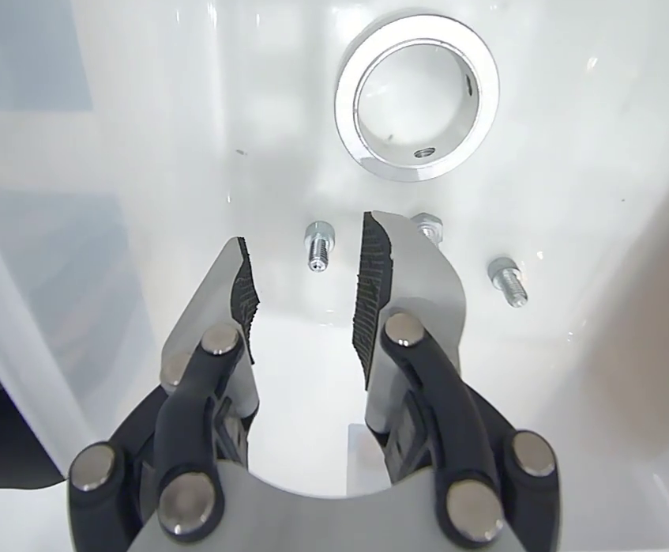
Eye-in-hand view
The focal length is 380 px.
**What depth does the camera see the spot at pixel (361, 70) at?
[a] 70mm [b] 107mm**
b

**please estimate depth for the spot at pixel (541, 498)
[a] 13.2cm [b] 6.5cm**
b

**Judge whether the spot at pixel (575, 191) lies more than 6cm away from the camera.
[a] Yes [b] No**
a

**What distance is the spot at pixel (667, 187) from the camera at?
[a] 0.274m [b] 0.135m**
b

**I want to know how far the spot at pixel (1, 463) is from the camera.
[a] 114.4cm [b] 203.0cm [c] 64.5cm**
c

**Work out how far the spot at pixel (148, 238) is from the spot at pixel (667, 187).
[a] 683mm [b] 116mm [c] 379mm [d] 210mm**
d

